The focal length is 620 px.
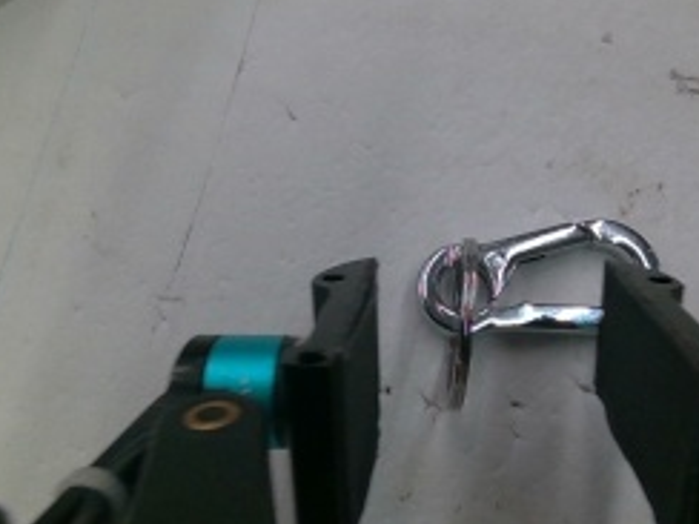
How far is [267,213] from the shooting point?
0.13m

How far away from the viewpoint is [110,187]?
13.9 cm

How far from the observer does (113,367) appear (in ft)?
0.42

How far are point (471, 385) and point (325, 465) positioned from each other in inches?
2.07

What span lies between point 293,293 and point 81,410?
0.151 ft

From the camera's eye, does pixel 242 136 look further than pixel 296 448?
Yes

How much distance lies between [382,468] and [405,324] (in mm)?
28

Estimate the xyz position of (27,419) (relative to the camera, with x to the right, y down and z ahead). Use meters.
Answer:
(-0.061, 0.030, 0.126)

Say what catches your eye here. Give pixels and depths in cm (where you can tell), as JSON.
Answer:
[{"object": "key ring", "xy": [456, 313]}, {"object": "small silver carabiner", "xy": [540, 282], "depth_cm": 12.4}]

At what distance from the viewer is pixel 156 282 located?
0.13 metres

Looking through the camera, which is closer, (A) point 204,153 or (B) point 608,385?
(B) point 608,385

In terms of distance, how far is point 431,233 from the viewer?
0.423ft

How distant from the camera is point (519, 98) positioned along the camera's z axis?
136 mm

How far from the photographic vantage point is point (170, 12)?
149 mm

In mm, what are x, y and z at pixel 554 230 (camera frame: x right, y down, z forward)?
(42, -6, 124)

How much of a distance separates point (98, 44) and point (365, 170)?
67mm

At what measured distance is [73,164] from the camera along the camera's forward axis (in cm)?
14.1

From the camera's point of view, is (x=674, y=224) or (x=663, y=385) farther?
(x=674, y=224)
